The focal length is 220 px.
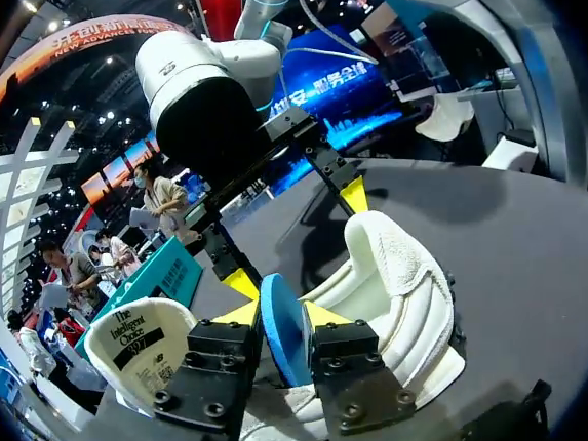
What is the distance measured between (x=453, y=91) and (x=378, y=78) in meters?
0.914

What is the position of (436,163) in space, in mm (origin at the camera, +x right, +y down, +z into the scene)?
(271, -109, 339)

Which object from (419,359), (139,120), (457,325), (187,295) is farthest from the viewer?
(139,120)

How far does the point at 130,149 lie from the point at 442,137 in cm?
654.5

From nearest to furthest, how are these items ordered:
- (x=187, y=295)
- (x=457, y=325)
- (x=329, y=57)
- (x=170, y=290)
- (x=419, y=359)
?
(x=419, y=359) < (x=457, y=325) < (x=170, y=290) < (x=187, y=295) < (x=329, y=57)

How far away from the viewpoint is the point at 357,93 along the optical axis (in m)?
2.009

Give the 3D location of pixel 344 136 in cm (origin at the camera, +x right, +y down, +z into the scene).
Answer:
(52.9, -88.2, 213.2)

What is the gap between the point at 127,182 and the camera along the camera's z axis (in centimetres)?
452.7

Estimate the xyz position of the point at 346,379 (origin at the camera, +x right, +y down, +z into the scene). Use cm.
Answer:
(1.6, 4.8, 5.1)

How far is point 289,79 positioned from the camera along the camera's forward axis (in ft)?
5.990

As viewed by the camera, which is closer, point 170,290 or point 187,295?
point 170,290

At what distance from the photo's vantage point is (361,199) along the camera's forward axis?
0.474 ft

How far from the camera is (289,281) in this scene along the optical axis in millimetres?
324

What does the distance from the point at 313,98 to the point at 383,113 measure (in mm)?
885

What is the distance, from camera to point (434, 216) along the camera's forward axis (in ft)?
0.787

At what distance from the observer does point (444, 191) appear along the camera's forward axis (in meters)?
0.265

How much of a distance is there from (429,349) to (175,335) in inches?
5.26

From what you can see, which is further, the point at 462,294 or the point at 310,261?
the point at 310,261

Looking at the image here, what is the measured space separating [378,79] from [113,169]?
6295 mm

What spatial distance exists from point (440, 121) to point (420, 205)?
1.747 meters

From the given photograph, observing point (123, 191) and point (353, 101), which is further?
point (123, 191)

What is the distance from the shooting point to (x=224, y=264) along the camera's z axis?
0.503 ft

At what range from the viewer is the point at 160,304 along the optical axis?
9.2 cm
